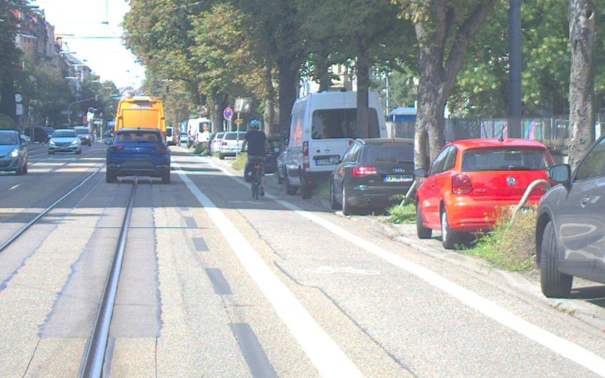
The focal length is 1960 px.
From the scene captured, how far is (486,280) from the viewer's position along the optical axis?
20191 millimetres

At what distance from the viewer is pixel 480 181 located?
25764 millimetres

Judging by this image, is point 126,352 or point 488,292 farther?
point 488,292

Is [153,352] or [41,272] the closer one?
[153,352]

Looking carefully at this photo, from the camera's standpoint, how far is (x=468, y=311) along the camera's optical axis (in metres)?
16.6

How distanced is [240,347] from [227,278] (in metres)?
5.68

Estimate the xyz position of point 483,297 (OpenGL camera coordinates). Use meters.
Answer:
(1.64, -0.98, -17.92)

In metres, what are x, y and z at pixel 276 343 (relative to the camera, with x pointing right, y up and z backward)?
(-0.18, -1.05, -13.51)

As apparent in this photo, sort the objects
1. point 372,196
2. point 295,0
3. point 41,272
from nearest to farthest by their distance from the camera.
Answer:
point 41,272, point 372,196, point 295,0

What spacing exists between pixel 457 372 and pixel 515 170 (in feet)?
44.3

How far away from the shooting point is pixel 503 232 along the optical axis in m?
23.5

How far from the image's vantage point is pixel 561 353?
13700mm

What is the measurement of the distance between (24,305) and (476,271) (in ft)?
21.7

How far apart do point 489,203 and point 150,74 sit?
4719 cm

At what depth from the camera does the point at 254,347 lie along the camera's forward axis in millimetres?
13216

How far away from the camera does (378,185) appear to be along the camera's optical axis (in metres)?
35.5

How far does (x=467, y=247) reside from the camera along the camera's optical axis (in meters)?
26.0

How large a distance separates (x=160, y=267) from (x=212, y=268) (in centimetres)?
54

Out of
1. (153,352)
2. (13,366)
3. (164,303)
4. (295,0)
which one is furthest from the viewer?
(295,0)

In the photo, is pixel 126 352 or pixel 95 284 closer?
pixel 126 352

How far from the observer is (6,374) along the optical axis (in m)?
11.7

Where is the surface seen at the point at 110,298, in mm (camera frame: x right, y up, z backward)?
(-1639, -930, -16687)

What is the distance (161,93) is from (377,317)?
56.9 m
